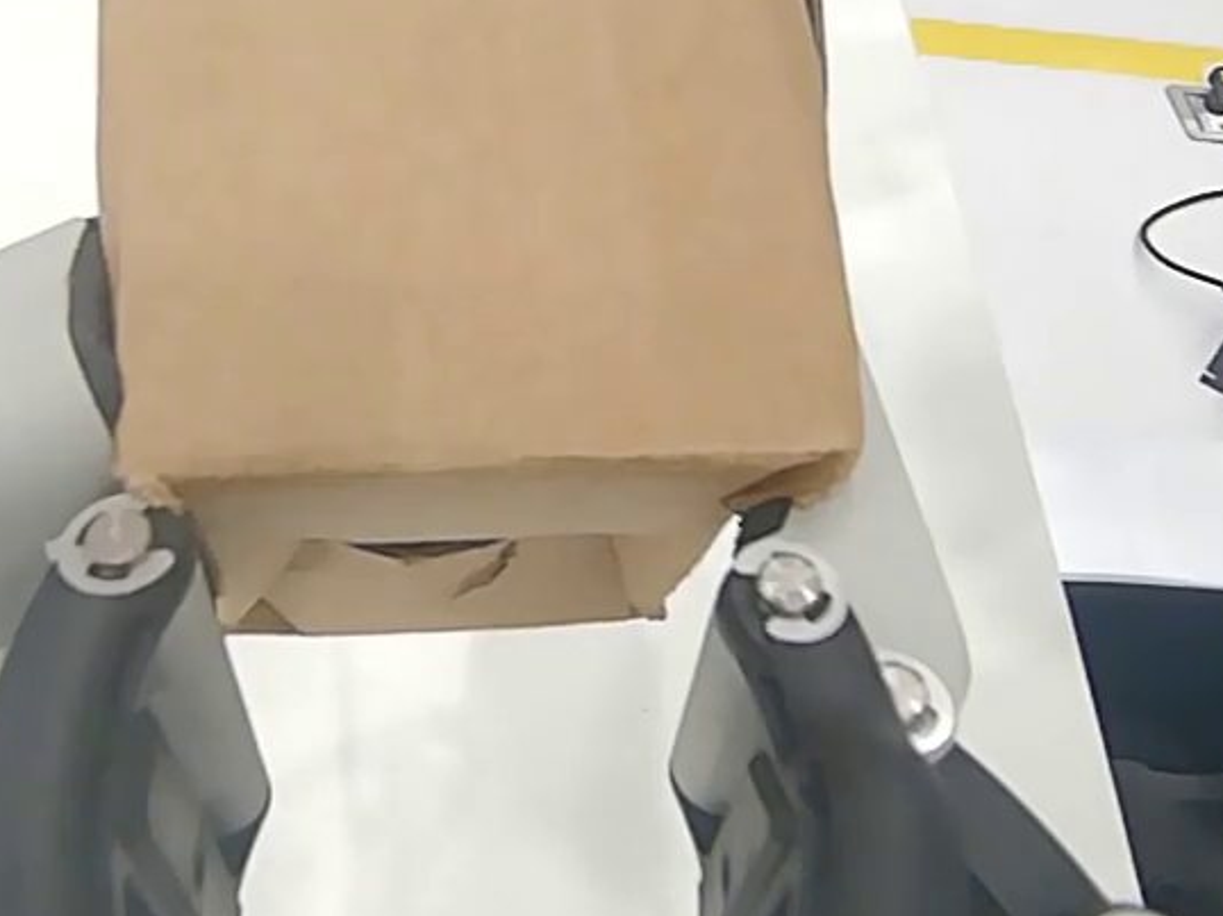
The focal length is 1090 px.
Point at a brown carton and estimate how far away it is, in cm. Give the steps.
Pixel: (473, 246)
Edges: (102, 219), (829, 191)
Size in pixels = sqrt((829 - 102)**2 + (219 - 191)**2) = 728 px
Real size ~ 7.0 cm
Depth = focal length * real size / size in pixels = 1090 * 7.0 / 728 = 10.5 cm
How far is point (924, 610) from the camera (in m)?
0.098
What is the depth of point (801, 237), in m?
0.105
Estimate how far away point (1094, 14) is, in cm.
168.6
